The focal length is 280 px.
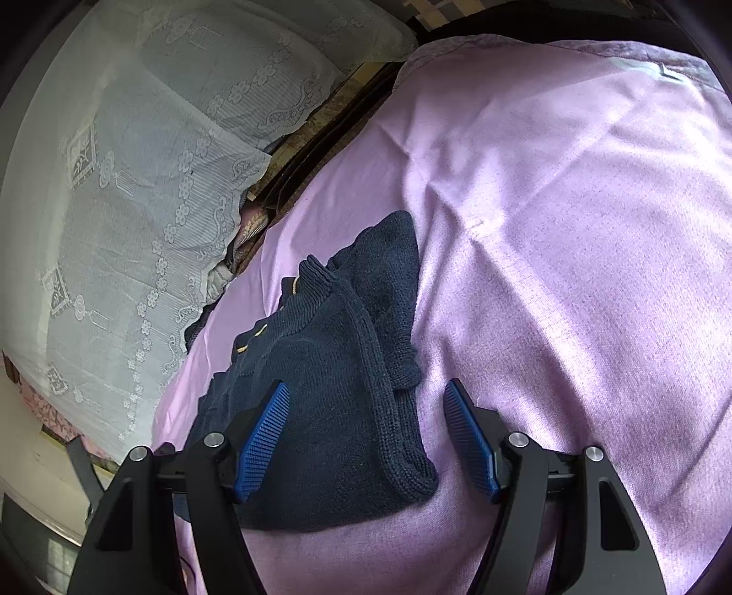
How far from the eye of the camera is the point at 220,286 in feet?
2.081

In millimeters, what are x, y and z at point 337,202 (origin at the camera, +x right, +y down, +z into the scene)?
(-33, -121, 296)

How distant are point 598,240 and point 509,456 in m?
0.089

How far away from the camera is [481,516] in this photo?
0.220 ft

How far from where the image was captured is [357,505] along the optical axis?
0.305 feet

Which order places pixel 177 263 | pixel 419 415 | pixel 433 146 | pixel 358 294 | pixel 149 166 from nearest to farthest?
pixel 419 415 → pixel 358 294 → pixel 433 146 → pixel 149 166 → pixel 177 263

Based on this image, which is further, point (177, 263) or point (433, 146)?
point (177, 263)

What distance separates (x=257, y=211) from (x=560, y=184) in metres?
0.615

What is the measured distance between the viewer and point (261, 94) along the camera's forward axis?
395 millimetres

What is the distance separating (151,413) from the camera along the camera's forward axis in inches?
30.15

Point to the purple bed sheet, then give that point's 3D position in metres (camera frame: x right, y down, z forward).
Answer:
(572,229), at (0.089, -0.036, 0.095)

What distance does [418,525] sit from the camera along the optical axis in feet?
0.261

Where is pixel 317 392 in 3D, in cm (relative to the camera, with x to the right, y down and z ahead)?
(-2.6, 4.1, 14.0)

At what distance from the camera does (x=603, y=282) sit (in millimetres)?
75

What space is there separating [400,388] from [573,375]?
7.0cm

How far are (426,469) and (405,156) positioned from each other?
247mm

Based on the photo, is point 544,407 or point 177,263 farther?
point 177,263

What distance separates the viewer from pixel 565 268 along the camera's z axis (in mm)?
91
